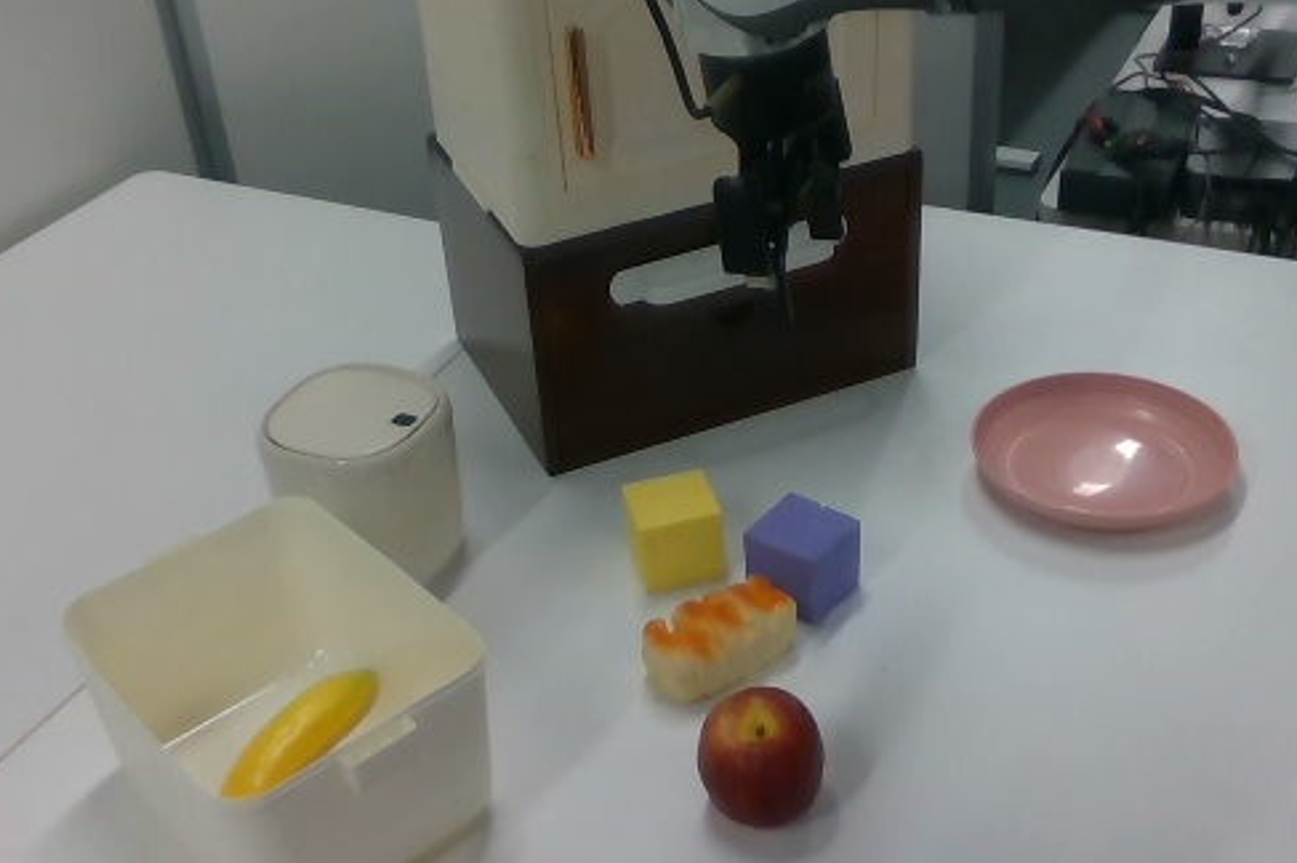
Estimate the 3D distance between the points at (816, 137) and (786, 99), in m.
0.06
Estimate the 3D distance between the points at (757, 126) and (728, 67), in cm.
3.8
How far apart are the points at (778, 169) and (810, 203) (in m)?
0.10
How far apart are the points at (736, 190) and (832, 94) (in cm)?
8.3
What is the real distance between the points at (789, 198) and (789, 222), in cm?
1.4
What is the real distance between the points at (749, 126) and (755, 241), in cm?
6.6
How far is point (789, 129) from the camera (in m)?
0.93
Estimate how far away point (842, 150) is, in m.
1.03
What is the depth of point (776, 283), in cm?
97.3
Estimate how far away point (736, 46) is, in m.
0.90
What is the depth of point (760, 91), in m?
0.92
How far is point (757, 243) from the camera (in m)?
0.93
